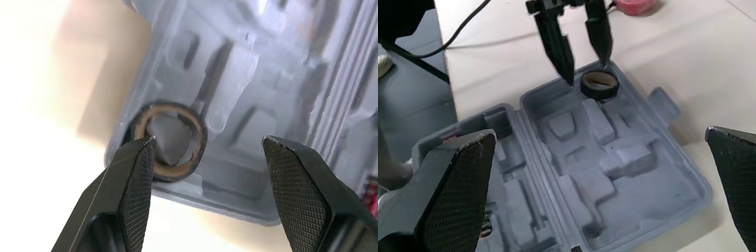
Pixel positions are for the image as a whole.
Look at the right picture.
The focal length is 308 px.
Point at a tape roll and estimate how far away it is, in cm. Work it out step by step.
Position in the image: (600, 92)
Edges: (579, 89), (618, 79)
Size in the image = sqrt((618 - 579)**2 + (89 - 79)**2) = 40 px
Actual size ~ 4.5 cm
Distance from the camera = focal length * actual size / size in the image = 308 * 4.5 / 40 = 34.6 cm
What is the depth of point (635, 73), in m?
0.38
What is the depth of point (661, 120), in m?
0.30
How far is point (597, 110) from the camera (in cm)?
32.9
